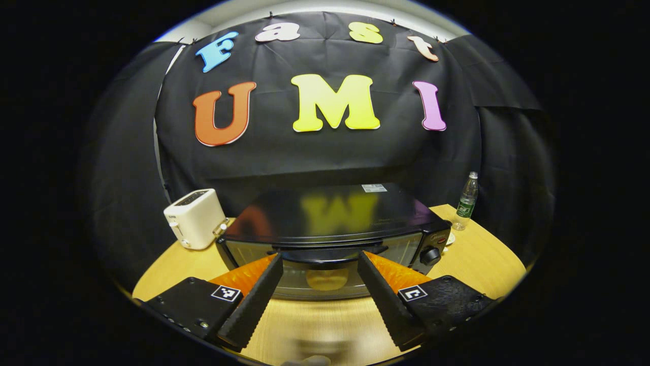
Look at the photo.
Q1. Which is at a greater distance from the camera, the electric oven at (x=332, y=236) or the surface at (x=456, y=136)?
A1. It's the surface at (x=456, y=136).

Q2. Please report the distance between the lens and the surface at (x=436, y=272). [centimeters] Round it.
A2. 25 cm, roughly.

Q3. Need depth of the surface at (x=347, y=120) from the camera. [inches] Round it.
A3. The surface at (x=347, y=120) sits about 22 in away.

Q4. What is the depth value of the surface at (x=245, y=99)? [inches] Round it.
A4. 19 in.

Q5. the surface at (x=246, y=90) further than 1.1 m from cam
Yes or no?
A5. no

